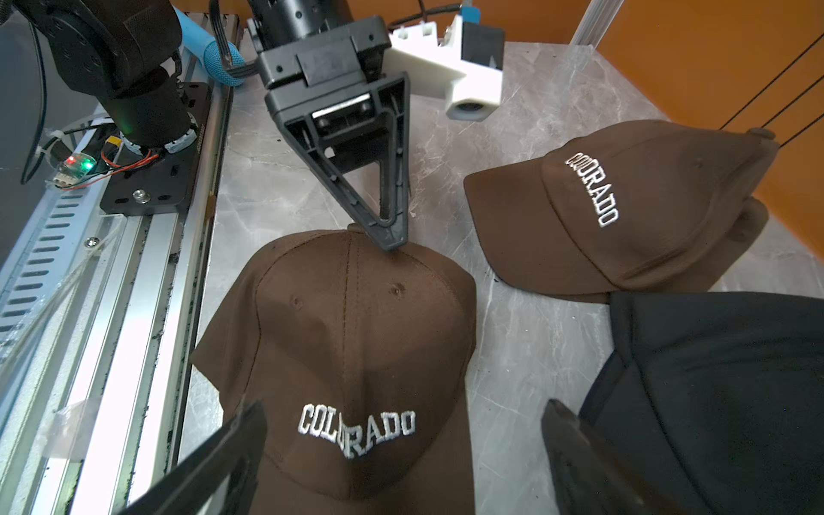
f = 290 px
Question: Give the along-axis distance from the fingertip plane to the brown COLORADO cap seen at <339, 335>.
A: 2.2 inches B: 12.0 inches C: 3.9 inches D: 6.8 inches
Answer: A

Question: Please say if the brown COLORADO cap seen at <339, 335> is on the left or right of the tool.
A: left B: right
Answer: A

